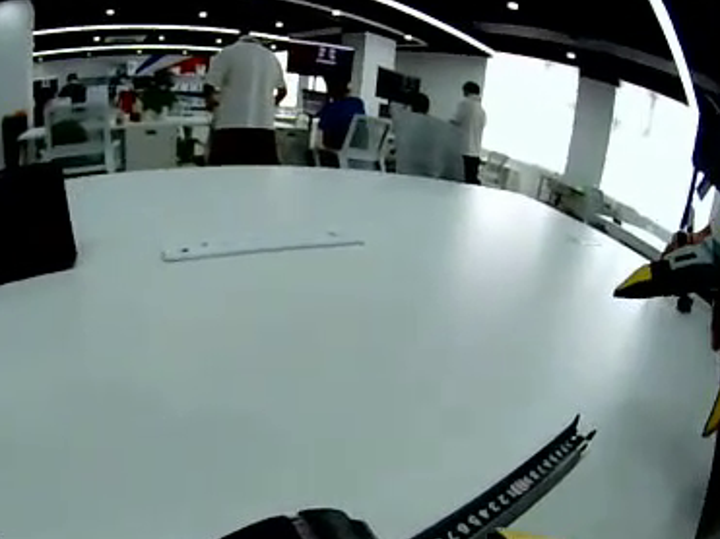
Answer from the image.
Determine whether pixel (470,454) is positioned farther from the camera than pixel (282,303). Reply YES or NO. NO
Find the depth of pixel (441,472). (Unit: inches) 9.3 in
Who is nearer to the camera, pixel (220,359) or pixel (109,291)? pixel (220,359)
